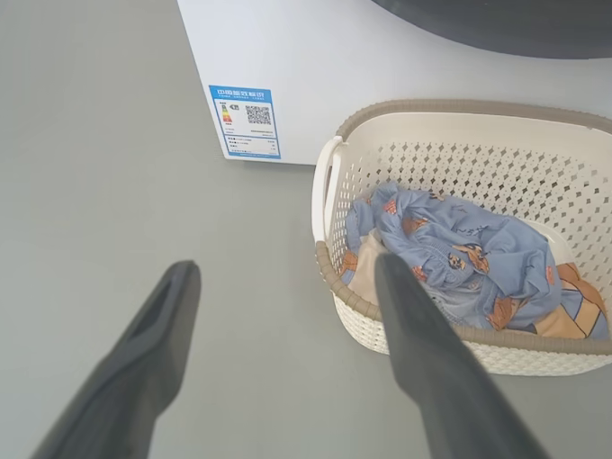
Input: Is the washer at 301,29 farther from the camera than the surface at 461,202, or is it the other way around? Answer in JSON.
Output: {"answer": "surface at 461,202"}
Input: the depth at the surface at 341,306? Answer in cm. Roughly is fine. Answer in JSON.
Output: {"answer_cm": 35}
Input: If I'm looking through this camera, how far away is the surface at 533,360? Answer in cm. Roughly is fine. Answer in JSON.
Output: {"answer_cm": 34}
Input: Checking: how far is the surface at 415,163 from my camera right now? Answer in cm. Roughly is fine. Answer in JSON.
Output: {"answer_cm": 46}
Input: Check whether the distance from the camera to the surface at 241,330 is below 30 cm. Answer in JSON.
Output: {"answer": false}
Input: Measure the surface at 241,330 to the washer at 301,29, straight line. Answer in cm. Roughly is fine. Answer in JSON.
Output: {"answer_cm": 29}
